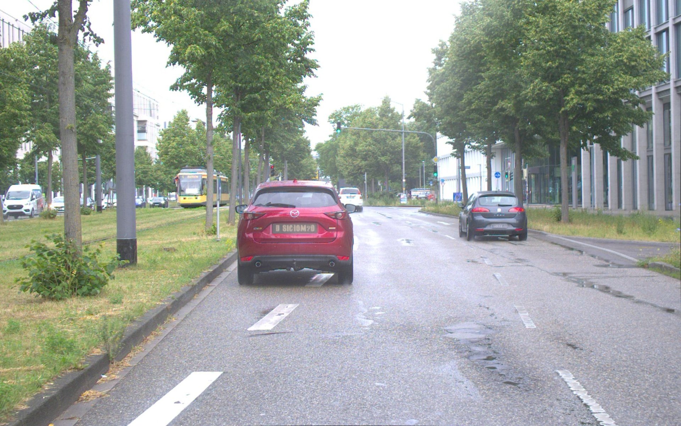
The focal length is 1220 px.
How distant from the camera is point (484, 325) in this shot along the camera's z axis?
13.6m

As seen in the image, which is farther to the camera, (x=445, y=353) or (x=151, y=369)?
(x=445, y=353)

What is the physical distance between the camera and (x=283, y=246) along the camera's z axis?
18.1m

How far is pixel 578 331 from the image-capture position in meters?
12.9

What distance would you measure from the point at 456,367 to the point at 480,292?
756 centimetres

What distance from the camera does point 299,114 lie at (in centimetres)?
6356

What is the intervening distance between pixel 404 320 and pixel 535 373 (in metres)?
4.09

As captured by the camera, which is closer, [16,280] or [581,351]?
[581,351]

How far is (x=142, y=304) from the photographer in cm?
1400

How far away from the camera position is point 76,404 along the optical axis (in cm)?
841

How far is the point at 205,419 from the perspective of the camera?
318 inches

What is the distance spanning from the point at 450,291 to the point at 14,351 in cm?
932

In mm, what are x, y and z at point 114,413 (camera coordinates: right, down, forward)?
(-1533, 1388, 8313)

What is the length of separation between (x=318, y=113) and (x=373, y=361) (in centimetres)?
6465

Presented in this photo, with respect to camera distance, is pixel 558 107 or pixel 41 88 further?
pixel 41 88

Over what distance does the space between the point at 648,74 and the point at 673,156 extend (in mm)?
29278

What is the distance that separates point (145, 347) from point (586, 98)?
33.5 m

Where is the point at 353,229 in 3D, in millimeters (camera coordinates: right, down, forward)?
(237, 313, 18387)

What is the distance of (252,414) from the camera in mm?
8188

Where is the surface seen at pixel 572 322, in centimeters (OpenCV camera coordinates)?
(267, 128, 1384)

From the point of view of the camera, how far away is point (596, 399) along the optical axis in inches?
346

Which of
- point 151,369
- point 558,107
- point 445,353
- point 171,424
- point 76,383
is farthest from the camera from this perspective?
point 558,107

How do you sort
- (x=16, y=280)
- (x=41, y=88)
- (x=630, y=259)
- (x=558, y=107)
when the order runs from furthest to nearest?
1. (x=41, y=88)
2. (x=558, y=107)
3. (x=630, y=259)
4. (x=16, y=280)
